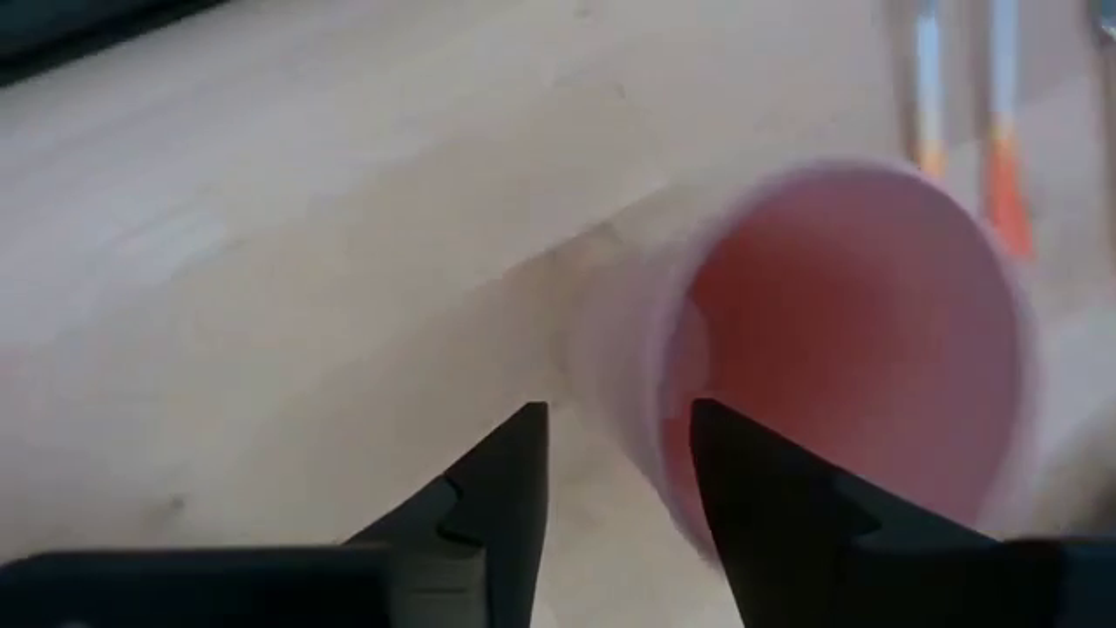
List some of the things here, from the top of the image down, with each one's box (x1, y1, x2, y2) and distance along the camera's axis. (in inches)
paintbrush: [987, 0, 1034, 258]; 9.9 in
paintbrush: [915, 0, 945, 178]; 9.4 in

